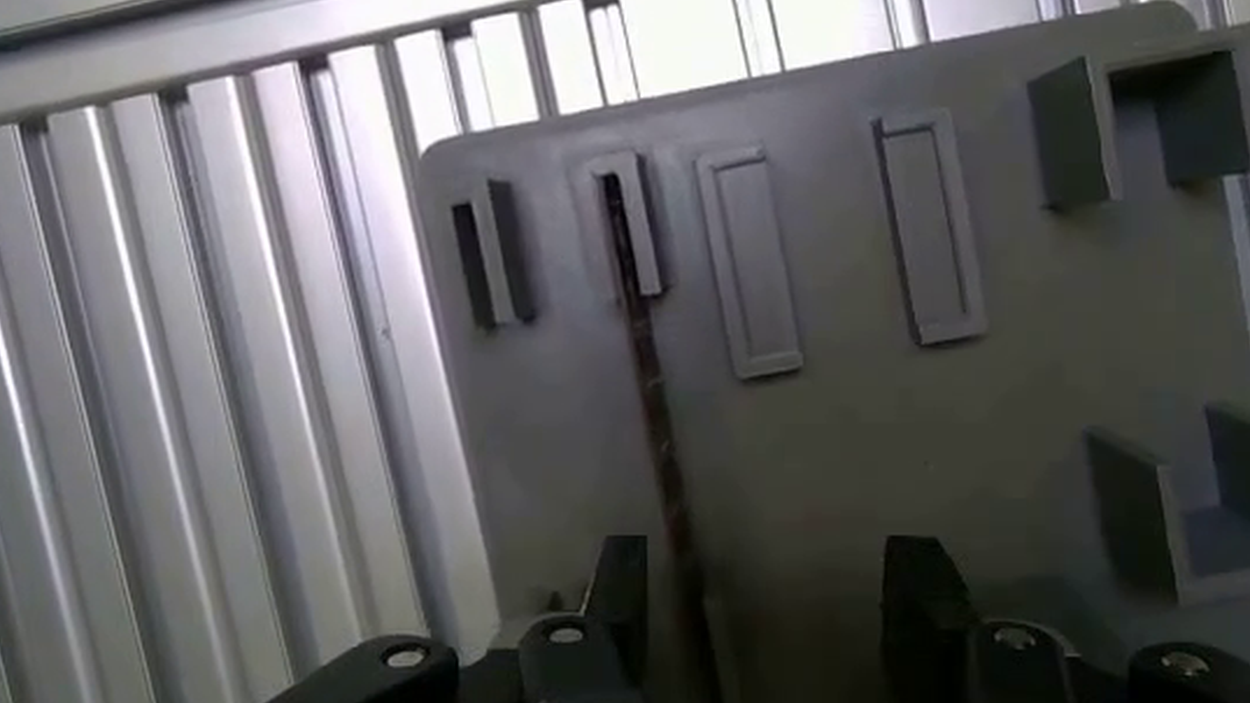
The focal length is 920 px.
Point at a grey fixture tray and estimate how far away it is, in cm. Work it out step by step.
Position in the image: (932, 261)
Endpoints: (480, 508), (1248, 361)
Size in the image = √((1248 − 480)² + (508 − 361)²) = 782 px
Physical size ≈ 20.6 cm
Distance = focal length × physical size / size in the image = 920 × 20.6 / 782 = 24.2 cm
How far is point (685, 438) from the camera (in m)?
0.24
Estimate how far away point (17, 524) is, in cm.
25.4
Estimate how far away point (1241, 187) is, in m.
0.25
